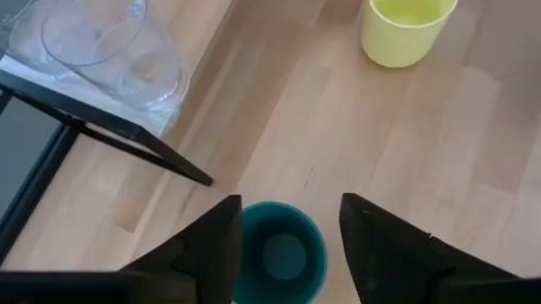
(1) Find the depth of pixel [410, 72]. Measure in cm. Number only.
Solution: 41.4
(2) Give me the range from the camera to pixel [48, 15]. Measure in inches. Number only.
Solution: 11.8
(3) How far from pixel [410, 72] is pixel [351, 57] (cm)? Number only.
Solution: 7.4
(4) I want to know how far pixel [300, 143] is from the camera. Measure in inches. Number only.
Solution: 15.8
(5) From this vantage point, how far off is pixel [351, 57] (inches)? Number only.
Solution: 17.0
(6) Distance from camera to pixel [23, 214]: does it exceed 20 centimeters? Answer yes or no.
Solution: Yes
